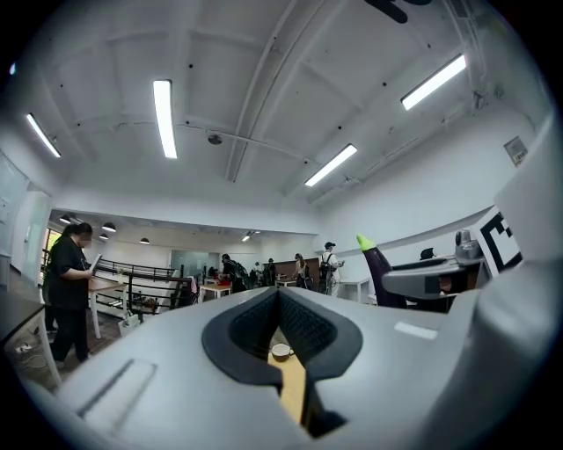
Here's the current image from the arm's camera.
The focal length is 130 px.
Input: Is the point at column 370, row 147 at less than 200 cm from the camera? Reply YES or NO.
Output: NO
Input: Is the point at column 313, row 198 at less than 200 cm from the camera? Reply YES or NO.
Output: NO
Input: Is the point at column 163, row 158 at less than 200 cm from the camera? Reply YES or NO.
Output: NO
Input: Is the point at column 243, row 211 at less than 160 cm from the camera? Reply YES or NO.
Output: NO
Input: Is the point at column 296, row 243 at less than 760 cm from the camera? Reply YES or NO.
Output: YES
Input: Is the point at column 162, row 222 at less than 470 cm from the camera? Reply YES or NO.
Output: YES
